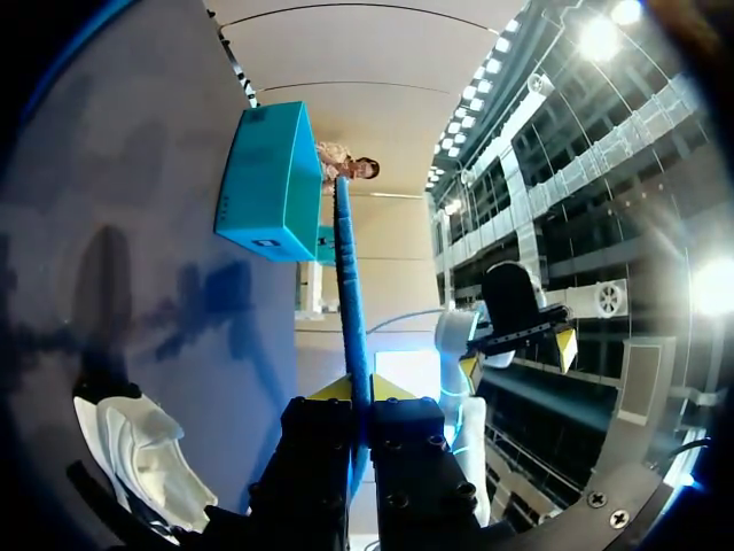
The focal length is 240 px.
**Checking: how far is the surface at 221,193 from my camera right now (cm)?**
about 38 cm

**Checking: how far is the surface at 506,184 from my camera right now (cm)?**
about 433 cm

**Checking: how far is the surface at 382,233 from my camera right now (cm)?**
about 268 cm

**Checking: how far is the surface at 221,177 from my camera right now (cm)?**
about 37 cm

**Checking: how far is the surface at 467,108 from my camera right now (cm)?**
about 384 cm

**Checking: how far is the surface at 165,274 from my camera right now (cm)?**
about 25 cm

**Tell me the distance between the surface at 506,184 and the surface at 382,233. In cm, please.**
about 368 cm

